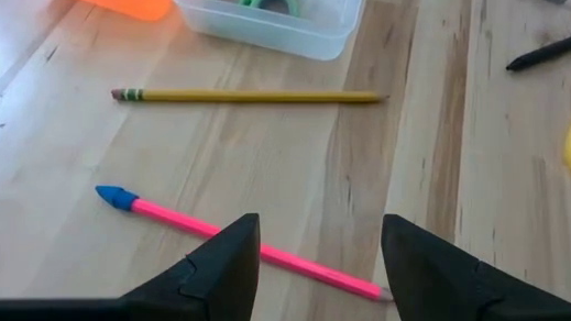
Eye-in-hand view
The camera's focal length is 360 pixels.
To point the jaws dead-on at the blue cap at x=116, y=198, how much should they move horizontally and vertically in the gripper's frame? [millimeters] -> Move 112 mm left and 28 mm down.
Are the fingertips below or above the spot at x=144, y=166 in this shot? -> In the shot, the fingertips are below the spot at x=144, y=166.
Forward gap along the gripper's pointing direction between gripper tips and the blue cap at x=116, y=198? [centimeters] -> Approximately 8.9 cm.
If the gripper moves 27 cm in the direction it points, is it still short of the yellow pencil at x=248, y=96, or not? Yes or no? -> no
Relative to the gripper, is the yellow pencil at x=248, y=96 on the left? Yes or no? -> yes
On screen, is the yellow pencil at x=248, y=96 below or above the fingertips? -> The yellow pencil at x=248, y=96 appears above the fingertips in the shot.
